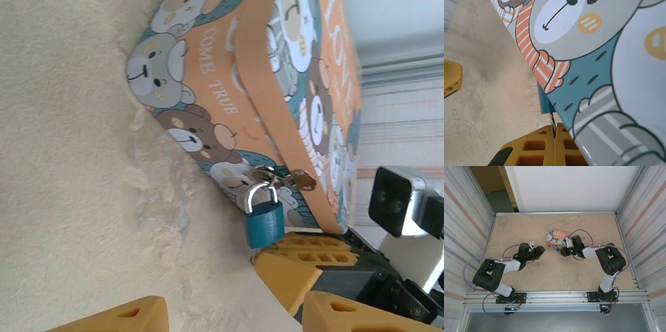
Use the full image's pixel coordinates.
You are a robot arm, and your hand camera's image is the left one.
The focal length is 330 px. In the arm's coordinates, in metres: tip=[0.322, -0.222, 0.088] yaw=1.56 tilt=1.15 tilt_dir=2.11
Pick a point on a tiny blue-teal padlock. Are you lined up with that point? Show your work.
Tiny blue-teal padlock: pixel (264, 224)
Where the gripper would land if lowered vertically: (68, 282)
Error right in the image ≈ 0.099 m
Error up in the image ≈ 0.019 m
Image right, in the arm's axes = (cos(yaw), sin(yaw)) = (cos(1.56), sin(1.56)) = (0.011, 1.000)
Image up, in the arm's axes = (-sin(yaw), cos(yaw)) = (-1.000, 0.011)
Move = error right × image right + error up × image up = 0.099 × (0.011, 1.000) + 0.019 × (-1.000, 0.011) = (-0.018, 0.099) m
Target = tip + move = (0.322, -0.222) + (-0.018, 0.099) = (0.304, -0.123) m
Distance to move = √((-0.018)² + 0.099²) = 0.101 m
Lined up (within 0.02 m)? 0.101 ≥ 0.02, so no
